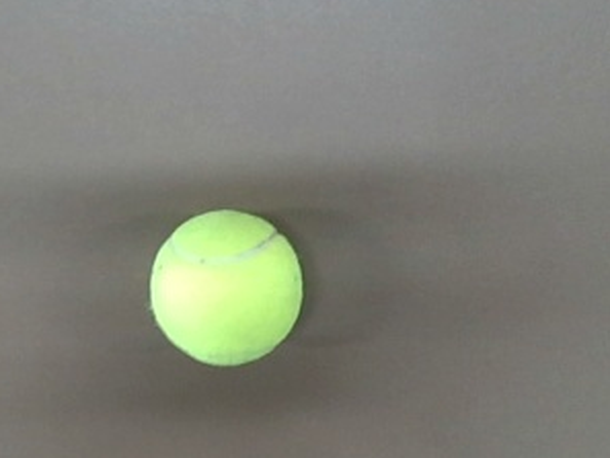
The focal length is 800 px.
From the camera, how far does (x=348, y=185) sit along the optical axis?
0.368m

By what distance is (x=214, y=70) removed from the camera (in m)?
0.352

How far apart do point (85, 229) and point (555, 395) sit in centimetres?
24.0

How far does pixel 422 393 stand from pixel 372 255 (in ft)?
0.245

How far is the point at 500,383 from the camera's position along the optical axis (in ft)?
1.297

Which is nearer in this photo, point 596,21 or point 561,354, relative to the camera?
point 596,21

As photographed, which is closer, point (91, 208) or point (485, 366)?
point (91, 208)

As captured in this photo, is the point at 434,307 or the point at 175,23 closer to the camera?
the point at 175,23

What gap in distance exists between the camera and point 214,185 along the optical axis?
36.4 centimetres

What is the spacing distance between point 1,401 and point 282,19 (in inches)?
9.06

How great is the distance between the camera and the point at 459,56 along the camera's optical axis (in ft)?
1.170

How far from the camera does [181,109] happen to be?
35.5 centimetres

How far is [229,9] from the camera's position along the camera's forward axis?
34.6 cm

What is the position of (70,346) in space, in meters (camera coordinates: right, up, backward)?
(-0.115, -0.057, -0.379)

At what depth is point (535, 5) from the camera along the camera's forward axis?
13.91 inches

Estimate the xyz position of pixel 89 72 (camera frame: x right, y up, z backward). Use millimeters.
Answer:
(-96, 69, -348)

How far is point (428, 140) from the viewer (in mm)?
365

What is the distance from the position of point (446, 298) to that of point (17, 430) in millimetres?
223

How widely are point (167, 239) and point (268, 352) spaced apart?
0.236 ft

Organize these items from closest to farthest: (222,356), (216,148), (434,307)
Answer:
(222,356) → (216,148) → (434,307)

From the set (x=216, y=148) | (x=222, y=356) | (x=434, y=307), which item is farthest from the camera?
(x=434, y=307)

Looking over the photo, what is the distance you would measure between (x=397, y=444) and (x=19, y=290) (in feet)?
0.660

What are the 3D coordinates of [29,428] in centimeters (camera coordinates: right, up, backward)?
(-14.0, -10.1, -38.8)
